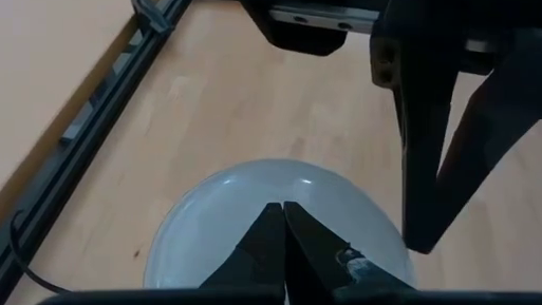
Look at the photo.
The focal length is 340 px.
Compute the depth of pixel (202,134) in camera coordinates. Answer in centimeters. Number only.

36.6

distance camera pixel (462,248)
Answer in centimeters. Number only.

29.3

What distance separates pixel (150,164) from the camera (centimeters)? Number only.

34.4

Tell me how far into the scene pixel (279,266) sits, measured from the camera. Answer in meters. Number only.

0.066

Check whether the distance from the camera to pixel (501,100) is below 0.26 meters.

Yes

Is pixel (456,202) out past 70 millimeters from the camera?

Yes

